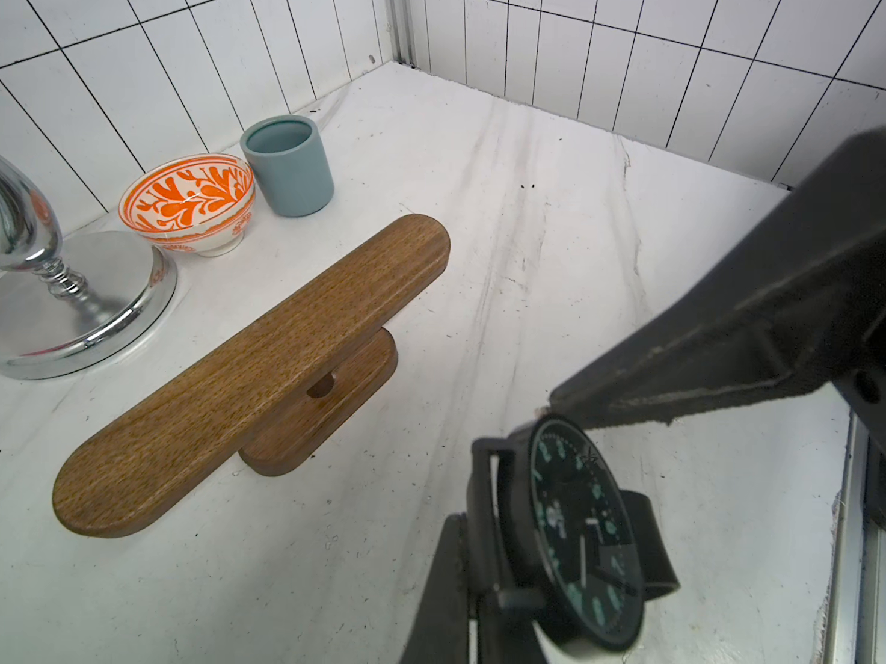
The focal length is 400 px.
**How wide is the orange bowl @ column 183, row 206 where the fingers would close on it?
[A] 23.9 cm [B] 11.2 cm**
B

